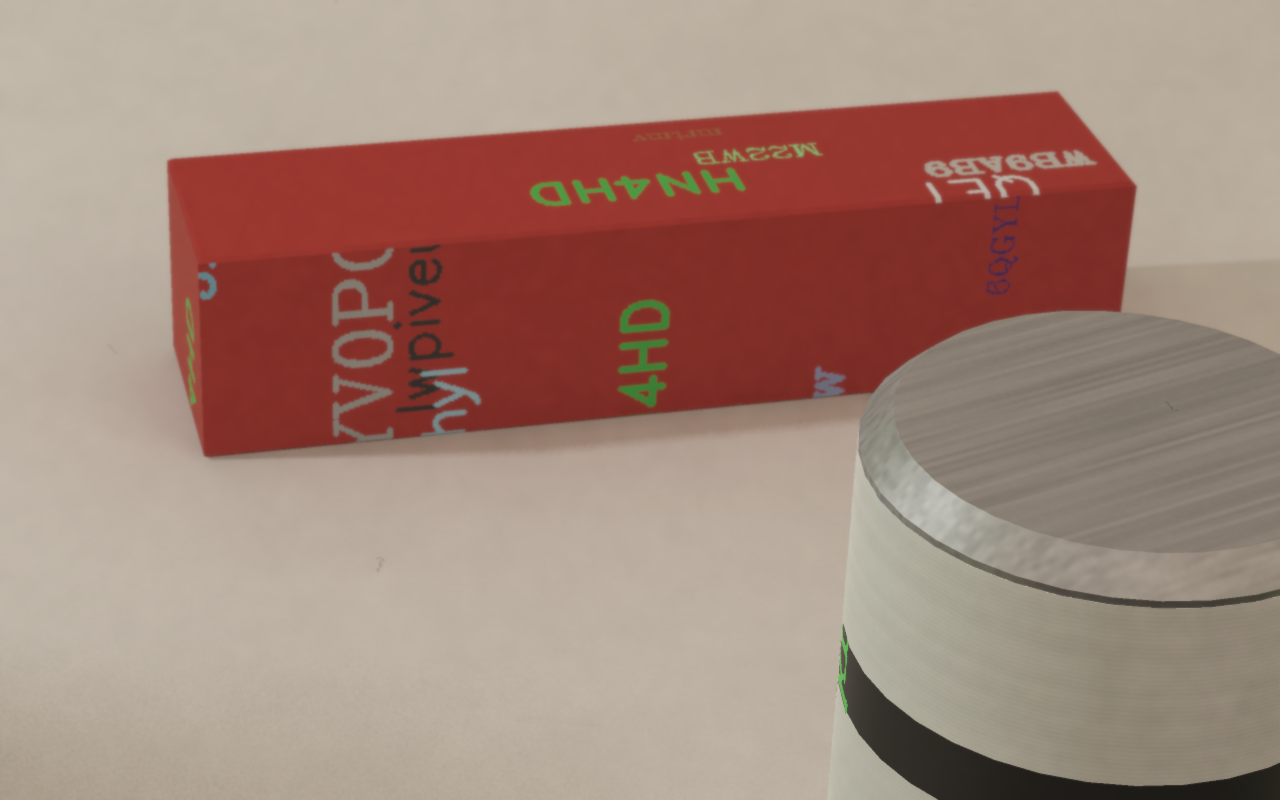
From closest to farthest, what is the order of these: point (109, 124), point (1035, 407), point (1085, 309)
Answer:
point (1035, 407), point (1085, 309), point (109, 124)

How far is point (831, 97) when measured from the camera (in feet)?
2.559

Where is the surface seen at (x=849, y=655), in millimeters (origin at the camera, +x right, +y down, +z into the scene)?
(26, 32, 425)

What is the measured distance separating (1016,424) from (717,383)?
24.0cm

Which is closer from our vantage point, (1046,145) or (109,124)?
(1046,145)

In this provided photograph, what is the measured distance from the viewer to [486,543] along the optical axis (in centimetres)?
61.1

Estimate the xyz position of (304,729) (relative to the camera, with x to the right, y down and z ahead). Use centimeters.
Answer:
(-5.6, 5.5, 56.0)

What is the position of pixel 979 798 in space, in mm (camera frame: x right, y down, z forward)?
(41, 48, 409)

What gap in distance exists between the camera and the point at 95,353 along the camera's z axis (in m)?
0.665

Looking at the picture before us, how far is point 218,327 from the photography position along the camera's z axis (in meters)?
0.618

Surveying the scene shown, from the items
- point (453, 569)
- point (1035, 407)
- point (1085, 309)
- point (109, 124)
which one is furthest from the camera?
point (109, 124)

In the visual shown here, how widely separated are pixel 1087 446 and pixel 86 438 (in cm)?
27.6

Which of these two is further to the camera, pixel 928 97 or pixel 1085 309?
pixel 928 97

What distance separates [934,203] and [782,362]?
4.3 centimetres

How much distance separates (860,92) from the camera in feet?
2.569

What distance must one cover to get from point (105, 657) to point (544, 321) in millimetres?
111

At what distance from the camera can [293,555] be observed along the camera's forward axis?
605mm

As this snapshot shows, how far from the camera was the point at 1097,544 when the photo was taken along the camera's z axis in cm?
39.1

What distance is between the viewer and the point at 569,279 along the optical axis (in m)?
0.632

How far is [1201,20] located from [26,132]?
286 millimetres

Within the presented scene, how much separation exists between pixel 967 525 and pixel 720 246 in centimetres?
24.5

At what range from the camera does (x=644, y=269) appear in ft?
2.083
